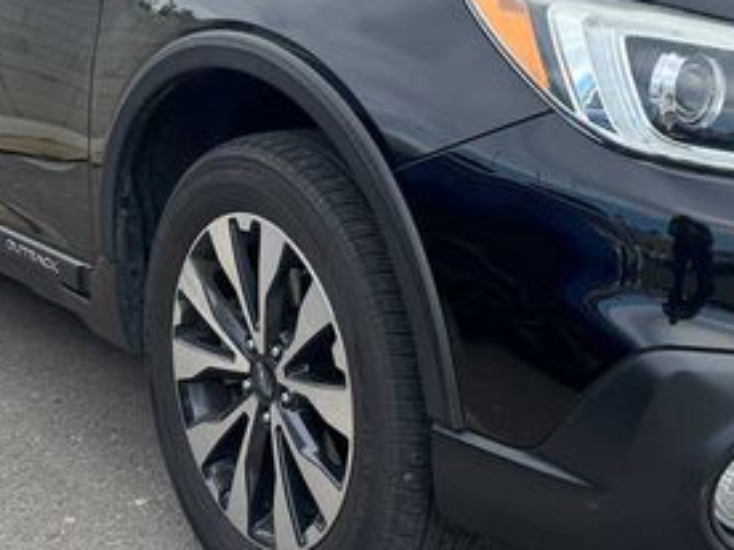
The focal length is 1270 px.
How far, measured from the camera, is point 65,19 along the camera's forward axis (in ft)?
8.87

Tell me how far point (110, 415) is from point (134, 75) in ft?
3.89

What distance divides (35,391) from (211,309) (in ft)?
4.41

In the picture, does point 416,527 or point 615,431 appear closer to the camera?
point 615,431

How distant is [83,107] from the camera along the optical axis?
8.72 feet

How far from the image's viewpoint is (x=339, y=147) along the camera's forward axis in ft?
6.63

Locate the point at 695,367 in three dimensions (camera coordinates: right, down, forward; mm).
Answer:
(431, 123, 1652)

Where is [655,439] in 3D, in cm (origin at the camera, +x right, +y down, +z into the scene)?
(38, 22, 169)

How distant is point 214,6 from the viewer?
2.29 m

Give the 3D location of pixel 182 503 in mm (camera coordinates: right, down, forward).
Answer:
(-356, 444, 2600)

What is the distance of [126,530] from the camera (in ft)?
9.07

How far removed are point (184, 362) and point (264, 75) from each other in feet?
2.03

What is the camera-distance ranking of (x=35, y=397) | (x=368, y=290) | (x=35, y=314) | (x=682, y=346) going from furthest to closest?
(x=35, y=314) > (x=35, y=397) > (x=368, y=290) > (x=682, y=346)

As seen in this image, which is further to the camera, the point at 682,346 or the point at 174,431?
the point at 174,431

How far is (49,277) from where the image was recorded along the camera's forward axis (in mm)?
2976

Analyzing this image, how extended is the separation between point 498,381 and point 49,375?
211 cm

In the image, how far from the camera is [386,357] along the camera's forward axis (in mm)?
1974

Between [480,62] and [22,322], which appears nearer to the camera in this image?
[480,62]

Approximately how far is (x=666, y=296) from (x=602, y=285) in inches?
3.4

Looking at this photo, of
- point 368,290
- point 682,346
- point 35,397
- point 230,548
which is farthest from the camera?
point 35,397

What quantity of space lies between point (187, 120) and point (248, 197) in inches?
17.1

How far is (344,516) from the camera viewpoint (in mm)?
2124

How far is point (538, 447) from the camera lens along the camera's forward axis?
1.83 metres
